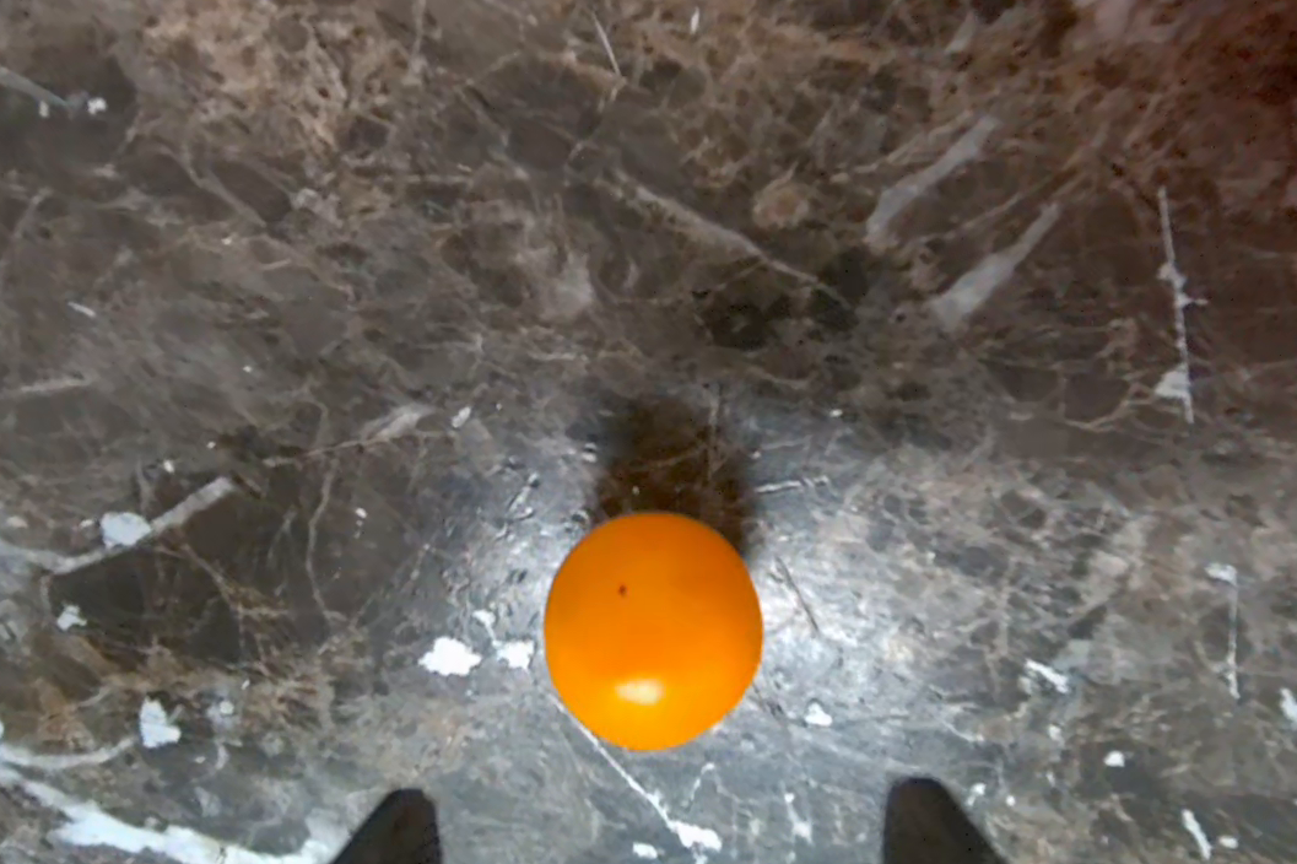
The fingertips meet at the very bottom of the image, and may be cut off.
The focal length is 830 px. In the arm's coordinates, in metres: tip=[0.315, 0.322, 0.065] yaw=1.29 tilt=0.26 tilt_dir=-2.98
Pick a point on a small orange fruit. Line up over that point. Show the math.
Small orange fruit: pixel (654, 617)
Where the gripper would land: (685, 705)
Gap right in the picture ≈ -0.005 m
Gap up in the picture ≈ 0.012 m
Picture right, in the arm's axes = (cos(yaw), sin(yaw)) = (cos(1.29), sin(1.29)) = (0.277, 0.961)
Picture up, in the arm's axes = (-sin(yaw), cos(yaw)) = (-0.961, 0.277)
Move = gap right * picture right + gap up * picture up = -0.005 * (0.277, 0.961) + 0.012 * (-0.961, 0.277) = (-0.013, -0.001) m
Target = tip + move = (0.315, 0.322) + (-0.013, -0.001) = (0.302, 0.321) m
Distance to move = sqrt((-0.013)^2 + (-0.001)^2) = 0.013 m
Lined up before moving (within 0.02 m)? 0.013 < 0.02, so yes
